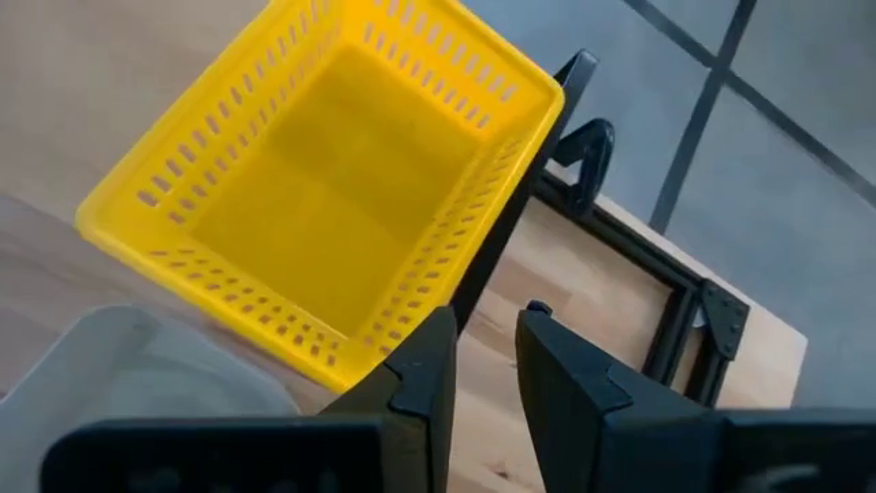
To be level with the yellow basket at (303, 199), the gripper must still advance 11 cm.
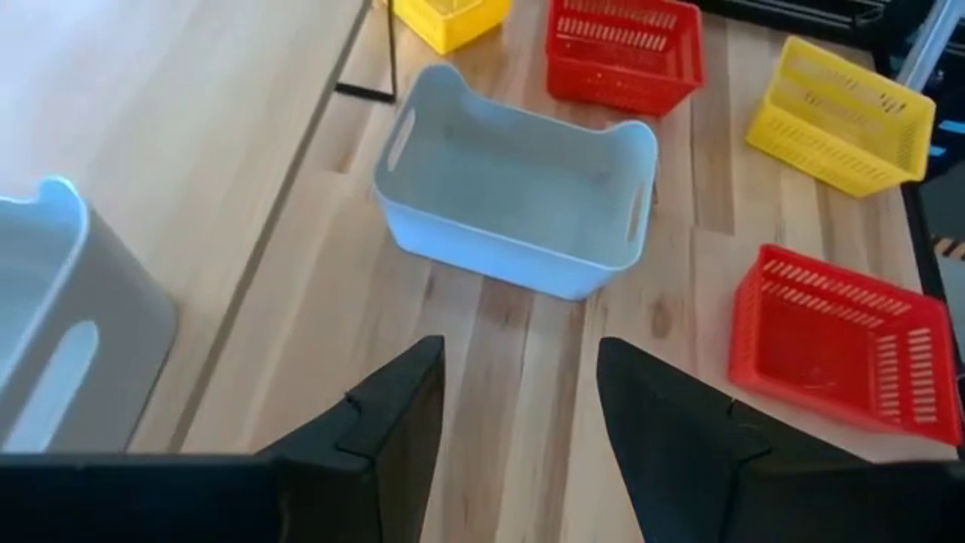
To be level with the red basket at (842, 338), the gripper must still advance 28 cm.
